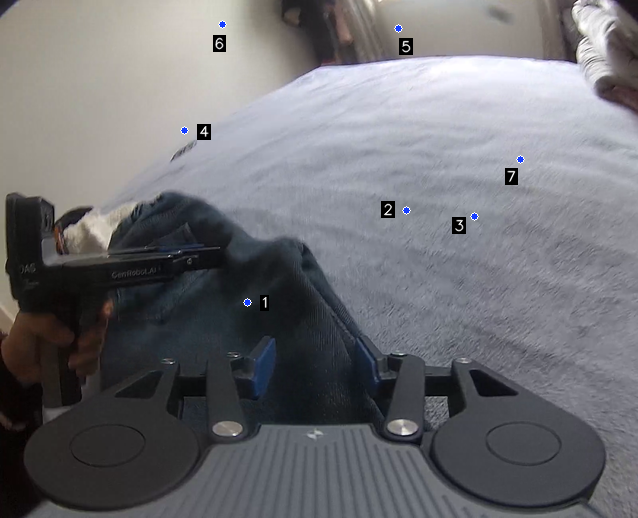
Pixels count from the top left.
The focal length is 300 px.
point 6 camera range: 1475 mm
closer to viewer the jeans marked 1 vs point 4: The jeans marked 1
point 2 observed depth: 264 mm
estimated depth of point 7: 267 mm
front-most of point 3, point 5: Point 3
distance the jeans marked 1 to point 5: 2620 mm
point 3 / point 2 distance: 65 mm
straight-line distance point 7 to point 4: 1857 mm
